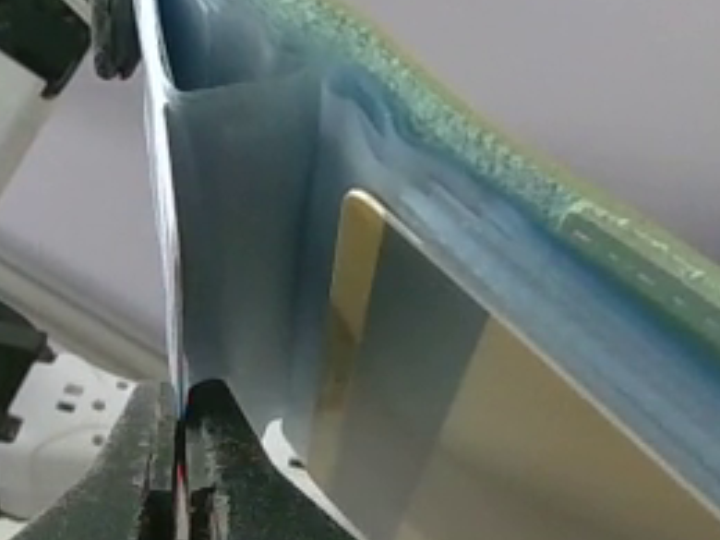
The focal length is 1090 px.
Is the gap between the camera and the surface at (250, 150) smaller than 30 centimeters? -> Yep
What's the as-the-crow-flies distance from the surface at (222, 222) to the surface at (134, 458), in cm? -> Best guess: 4 centimeters.
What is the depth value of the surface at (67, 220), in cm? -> 77 centimeters from the camera.
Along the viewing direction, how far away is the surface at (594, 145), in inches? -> It's 27 inches away.
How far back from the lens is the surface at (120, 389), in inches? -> About 18 inches.
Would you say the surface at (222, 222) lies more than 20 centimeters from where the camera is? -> Nope
